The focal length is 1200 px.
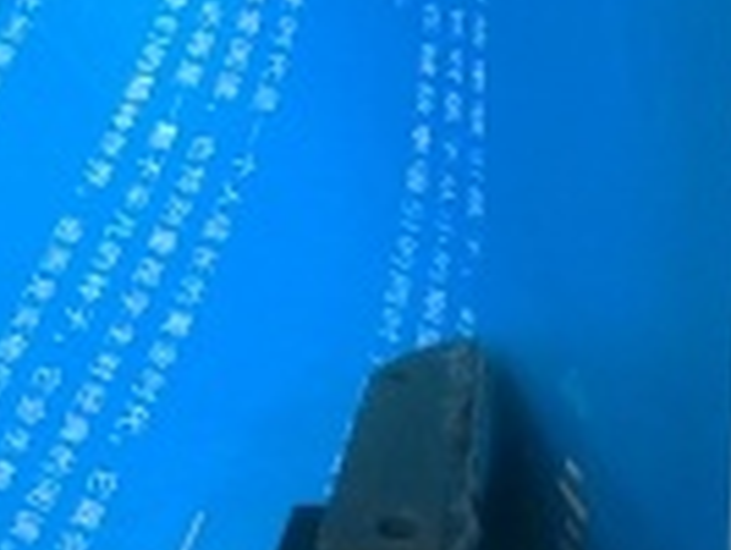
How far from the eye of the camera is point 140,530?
0.135 meters

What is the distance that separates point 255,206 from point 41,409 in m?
0.035

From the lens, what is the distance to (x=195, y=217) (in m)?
0.141

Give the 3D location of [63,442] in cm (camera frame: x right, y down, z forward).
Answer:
(-3.4, 2.0, 14.2)

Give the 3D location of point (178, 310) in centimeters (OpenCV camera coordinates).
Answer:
(-2.0, 0.4, 13.7)

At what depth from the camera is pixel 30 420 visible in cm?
14.3

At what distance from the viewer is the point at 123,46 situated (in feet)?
0.516

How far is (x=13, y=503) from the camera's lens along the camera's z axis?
5.53 inches

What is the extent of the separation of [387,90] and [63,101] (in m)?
0.044

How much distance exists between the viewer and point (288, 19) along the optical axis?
148 mm

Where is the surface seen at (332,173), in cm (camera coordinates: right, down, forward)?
(-0.3, -1.1, 13.8)

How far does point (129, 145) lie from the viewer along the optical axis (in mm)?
152

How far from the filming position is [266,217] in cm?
13.9

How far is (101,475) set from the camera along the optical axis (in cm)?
14.0
